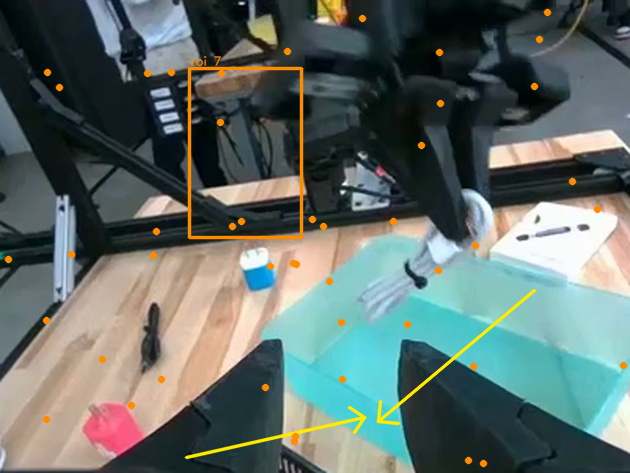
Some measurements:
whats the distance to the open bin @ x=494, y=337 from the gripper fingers About 0.398 m.
